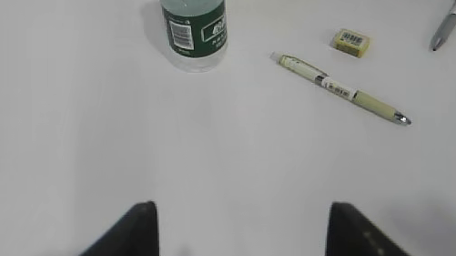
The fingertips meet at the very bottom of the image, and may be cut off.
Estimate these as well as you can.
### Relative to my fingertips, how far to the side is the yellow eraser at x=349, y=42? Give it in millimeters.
Right 115mm.

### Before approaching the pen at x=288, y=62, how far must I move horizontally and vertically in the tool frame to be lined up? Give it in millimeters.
Right 53mm; down 36mm.

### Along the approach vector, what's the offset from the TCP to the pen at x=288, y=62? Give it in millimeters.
Approx. 339mm.

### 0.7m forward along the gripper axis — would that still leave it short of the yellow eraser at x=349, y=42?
Nope.

